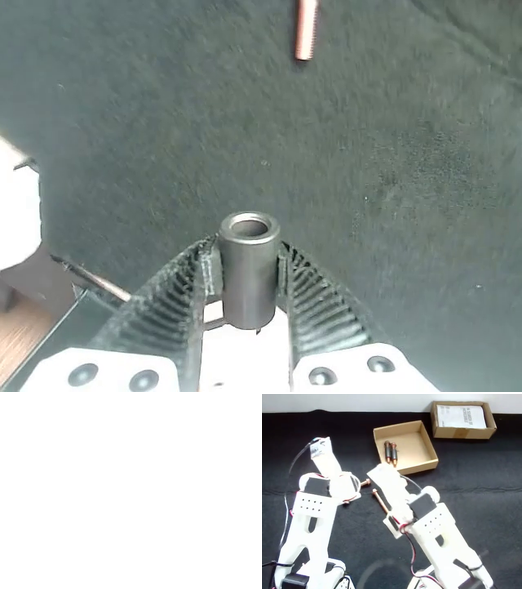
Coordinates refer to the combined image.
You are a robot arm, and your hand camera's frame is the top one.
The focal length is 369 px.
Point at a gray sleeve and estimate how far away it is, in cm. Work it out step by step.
Location: (246, 281)
Edge pixels: (247, 213), (254, 329)
Span in pixels = sqrt((254 - 247)**2 + (329 - 213)**2) = 116 px
Real span ~ 4.2 cm
Distance = focal length * real span / span in pixels = 369 * 4.2 / 116 = 13.4 cm
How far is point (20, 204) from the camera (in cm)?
24.5
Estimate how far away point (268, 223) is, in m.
0.129
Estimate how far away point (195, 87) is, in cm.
22.6
